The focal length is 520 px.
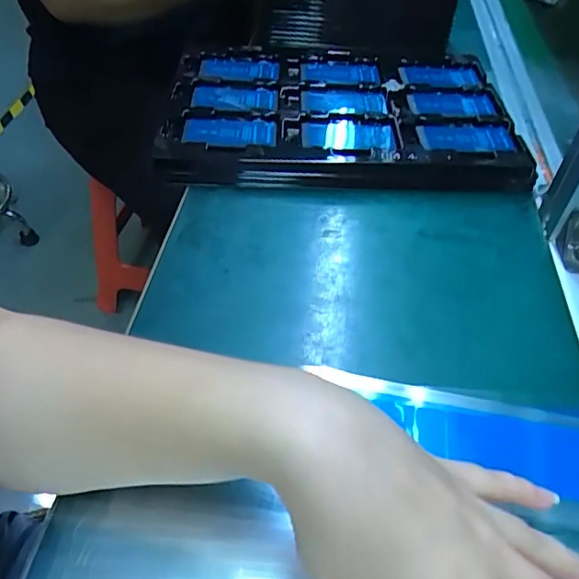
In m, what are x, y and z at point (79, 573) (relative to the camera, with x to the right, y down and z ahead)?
(-0.099, 0.134, 0.244)

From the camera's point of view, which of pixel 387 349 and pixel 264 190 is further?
pixel 264 190

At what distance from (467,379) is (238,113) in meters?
0.33

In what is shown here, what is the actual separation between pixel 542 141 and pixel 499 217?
0.17 m

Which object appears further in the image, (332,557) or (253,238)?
(253,238)

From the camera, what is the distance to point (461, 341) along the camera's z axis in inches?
13.58

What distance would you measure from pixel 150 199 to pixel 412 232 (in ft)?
1.76

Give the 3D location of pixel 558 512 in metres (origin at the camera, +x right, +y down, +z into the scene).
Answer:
(0.138, 0.115, 0.267)

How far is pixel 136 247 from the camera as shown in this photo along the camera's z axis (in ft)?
5.01

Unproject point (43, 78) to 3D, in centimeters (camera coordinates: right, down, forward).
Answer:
(-38.8, -33.3, 81.6)

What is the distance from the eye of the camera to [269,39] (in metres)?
0.64

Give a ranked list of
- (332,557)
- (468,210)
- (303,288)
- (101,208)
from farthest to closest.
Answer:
(101,208)
(468,210)
(303,288)
(332,557)

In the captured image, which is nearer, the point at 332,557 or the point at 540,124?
the point at 332,557

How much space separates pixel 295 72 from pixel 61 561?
0.50m

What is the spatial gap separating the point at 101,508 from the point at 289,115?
0.36m

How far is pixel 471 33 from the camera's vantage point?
631 mm

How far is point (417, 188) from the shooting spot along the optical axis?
450mm

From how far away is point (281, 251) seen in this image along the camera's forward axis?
1.295 ft

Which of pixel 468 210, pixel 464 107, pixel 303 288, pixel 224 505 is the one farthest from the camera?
pixel 464 107

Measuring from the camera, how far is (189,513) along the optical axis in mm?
264

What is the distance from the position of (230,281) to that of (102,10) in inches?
18.85

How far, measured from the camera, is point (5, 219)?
135.4 centimetres

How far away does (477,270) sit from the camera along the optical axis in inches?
15.39
